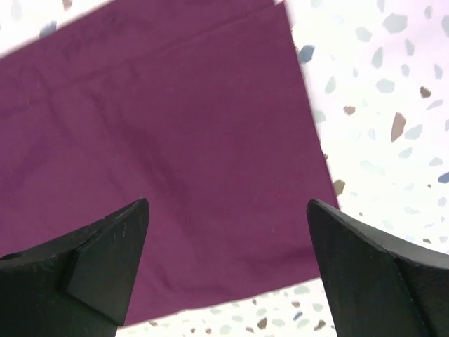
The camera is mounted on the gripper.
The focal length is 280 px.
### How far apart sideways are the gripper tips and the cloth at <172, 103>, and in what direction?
Left by 0.052 m

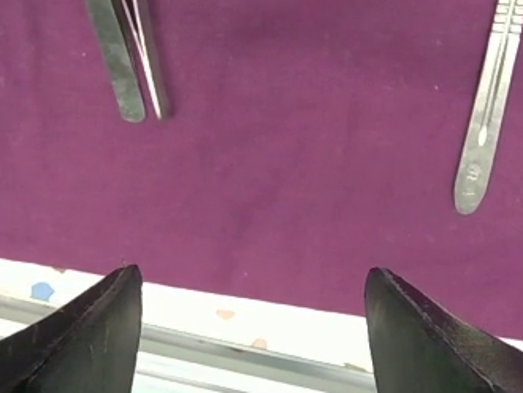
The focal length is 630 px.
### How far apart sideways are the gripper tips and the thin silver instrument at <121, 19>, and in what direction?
Left by 0.048 m

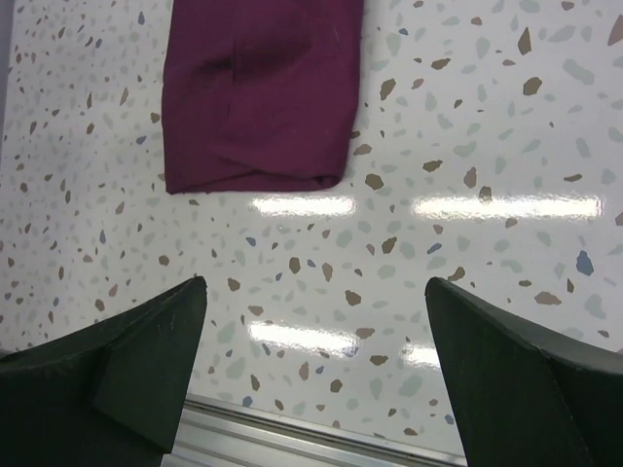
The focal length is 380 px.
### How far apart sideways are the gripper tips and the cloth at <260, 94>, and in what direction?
Left by 0.067 m

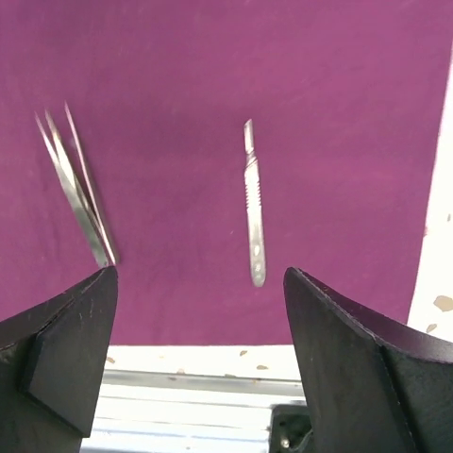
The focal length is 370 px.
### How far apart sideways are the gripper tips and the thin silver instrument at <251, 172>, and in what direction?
Right by 0.037 m

